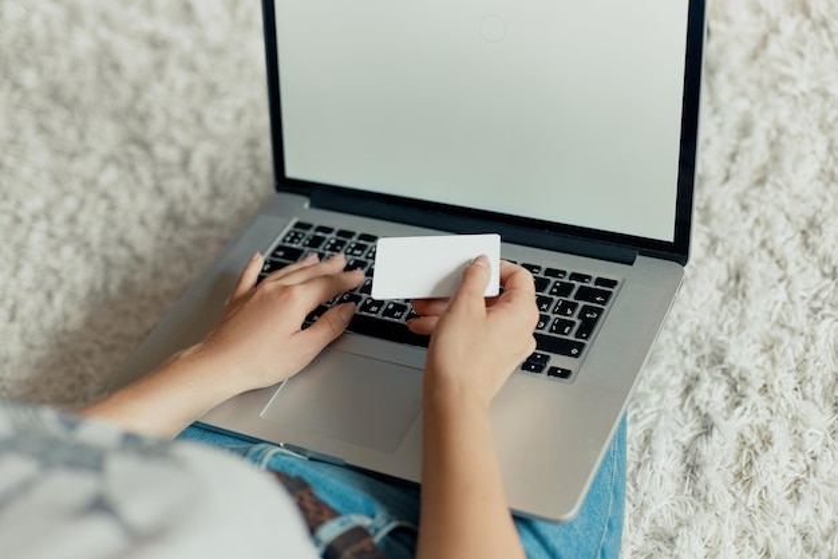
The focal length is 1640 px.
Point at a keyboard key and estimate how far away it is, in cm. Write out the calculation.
Position in the image: (386, 330)
Opposite edges: (350, 322), (427, 342)
Span in the image = sqrt((427 - 350)^2 + (342 - 322)^2) = 80 px
True span: about 5.8 cm
Distance = focal length * true span / span in the image = 1640 * 5.8 / 80 = 118.9 cm
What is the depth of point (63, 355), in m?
1.376
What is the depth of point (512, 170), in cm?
122.6
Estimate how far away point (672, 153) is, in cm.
115.9
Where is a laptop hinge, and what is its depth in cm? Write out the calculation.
Position in the image: (469, 224)
Opposite edges: (311, 195), (635, 256)
Span in the image = sqrt((635 - 311)^2 + (256 - 195)^2) = 330 px
True span: about 25.4 cm
Distance = focal length * true span / span in the image = 1640 * 25.4 / 330 = 126.2 cm
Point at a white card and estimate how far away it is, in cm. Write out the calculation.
Position in the image: (431, 264)
Opposite edges: (372, 275), (499, 254)
Span in the image = sqrt((499 - 372)^2 + (275 - 254)^2) = 129 px
True span: about 8.7 cm
Distance = focal length * true span / span in the image = 1640 * 8.7 / 129 = 110.6 cm
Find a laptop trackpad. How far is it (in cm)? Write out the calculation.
Position in the image: (350, 400)
Opposite edges: (271, 400), (421, 401)
Span in the image = sqrt((421 - 271)^2 + (401 - 400)^2) = 150 px
True span: about 10.5 cm
Distance = focal length * true span / span in the image = 1640 * 10.5 / 150 = 114.8 cm
